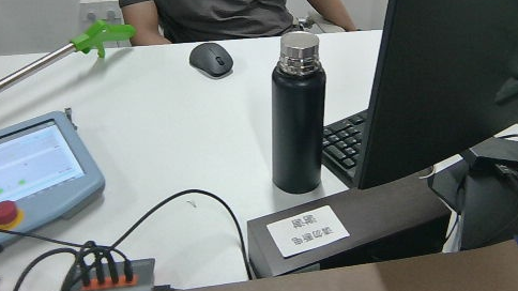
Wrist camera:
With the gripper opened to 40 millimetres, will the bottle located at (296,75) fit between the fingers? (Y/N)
N
